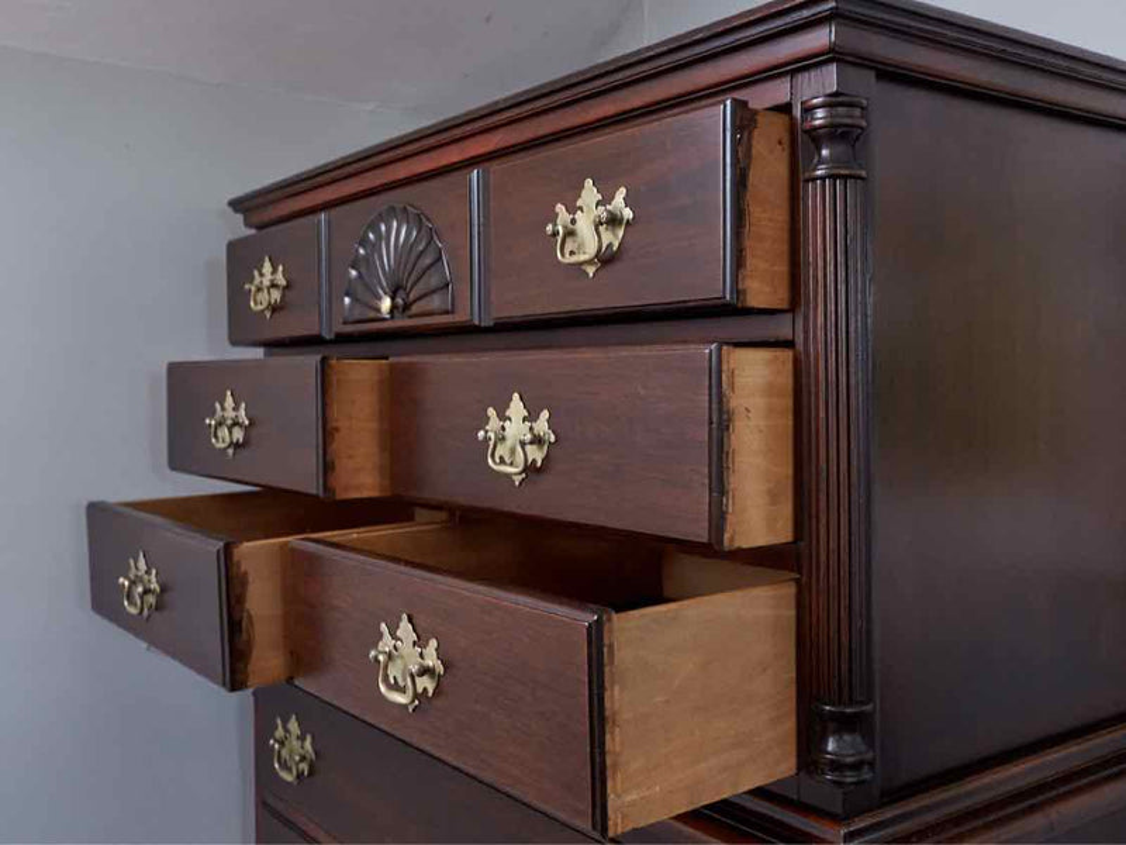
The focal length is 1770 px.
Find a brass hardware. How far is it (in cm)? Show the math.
Position in the image: (590, 228)
Edges: (562, 262), (624, 188)
Apparent span = √((624 - 562)² + (262 - 188)²) = 97 px
Actual span ≈ 8.0 cm
Distance from the camera = focal length × actual span / apparent span = 1770 × 8.0 / 97 = 146.0 cm
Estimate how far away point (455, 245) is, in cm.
166.7
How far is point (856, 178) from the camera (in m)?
1.331
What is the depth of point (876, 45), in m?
1.330
